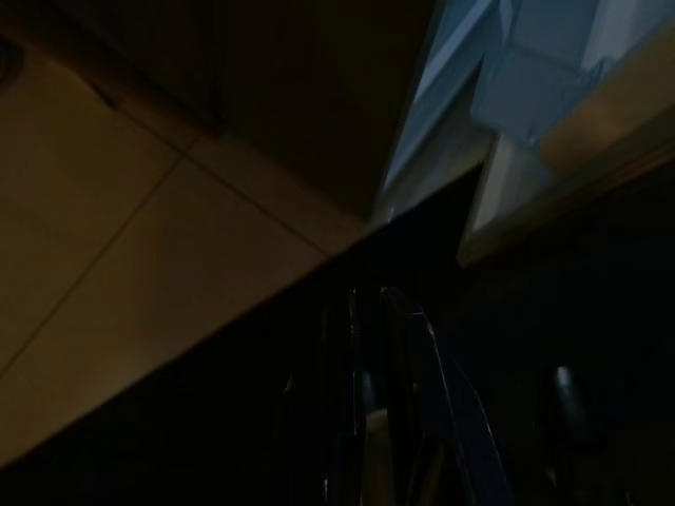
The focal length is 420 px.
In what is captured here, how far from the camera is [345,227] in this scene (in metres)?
0.723

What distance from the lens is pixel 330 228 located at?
724 mm

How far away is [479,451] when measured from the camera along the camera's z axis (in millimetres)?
62

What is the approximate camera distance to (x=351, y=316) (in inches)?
3.55

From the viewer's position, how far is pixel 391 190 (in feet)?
2.343

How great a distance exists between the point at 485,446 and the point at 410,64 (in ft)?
0.863

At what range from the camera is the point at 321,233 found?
0.724 m

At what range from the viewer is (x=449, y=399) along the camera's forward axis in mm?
69

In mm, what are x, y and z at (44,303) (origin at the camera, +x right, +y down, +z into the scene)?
(-509, 88, 717)

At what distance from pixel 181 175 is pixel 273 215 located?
186 mm

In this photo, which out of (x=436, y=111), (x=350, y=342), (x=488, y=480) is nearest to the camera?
(x=488, y=480)

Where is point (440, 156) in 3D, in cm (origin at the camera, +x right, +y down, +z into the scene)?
(17.1, -16.3, 72.1)

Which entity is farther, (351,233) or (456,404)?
(351,233)

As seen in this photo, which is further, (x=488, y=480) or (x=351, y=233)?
(x=351, y=233)

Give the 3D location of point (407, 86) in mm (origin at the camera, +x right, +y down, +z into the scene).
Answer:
(48, -118, 301)

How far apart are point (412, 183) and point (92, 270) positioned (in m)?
0.575

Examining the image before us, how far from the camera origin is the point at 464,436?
0.064 meters

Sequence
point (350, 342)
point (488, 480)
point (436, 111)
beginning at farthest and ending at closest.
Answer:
1. point (436, 111)
2. point (350, 342)
3. point (488, 480)

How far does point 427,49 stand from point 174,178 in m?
0.603

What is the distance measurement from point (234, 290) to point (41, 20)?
0.453 meters

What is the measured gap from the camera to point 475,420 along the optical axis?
2.62 inches

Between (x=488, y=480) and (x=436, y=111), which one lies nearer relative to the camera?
(x=488, y=480)

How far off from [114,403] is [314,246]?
414 millimetres
